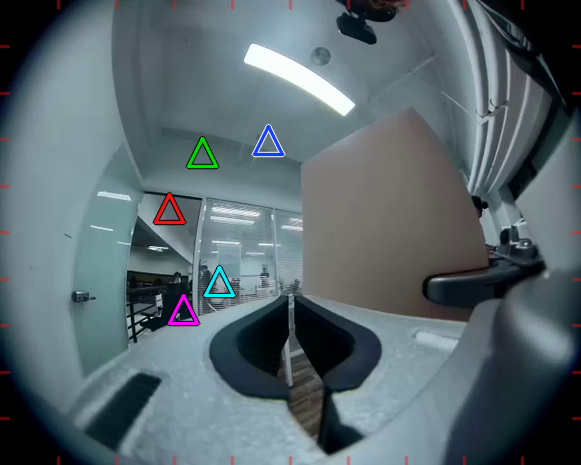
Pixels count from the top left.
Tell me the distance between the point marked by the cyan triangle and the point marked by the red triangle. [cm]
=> about 121 cm
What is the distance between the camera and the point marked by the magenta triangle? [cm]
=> about 126 cm
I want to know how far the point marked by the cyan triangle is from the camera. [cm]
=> about 155 cm
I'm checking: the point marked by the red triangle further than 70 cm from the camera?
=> yes
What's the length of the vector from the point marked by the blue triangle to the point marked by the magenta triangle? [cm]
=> about 274 cm
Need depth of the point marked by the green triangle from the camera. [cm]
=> about 188 cm
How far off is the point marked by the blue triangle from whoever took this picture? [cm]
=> about 205 cm
